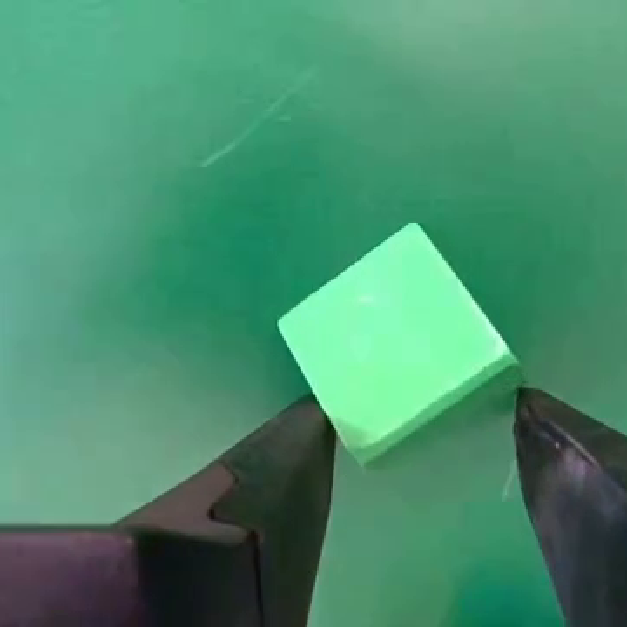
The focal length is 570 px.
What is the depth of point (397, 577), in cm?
13.1
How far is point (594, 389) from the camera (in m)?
0.118
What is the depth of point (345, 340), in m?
0.093
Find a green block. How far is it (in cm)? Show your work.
Location: (396, 342)
Edges: (319, 400), (473, 297)
Apparent span = √((473 − 319)² + (400 − 297)²) = 185 px
Physical span ≈ 3.0 cm
Distance from the camera = focal length × physical span / apparent span = 570 × 3.0 / 185 = 9.2 cm
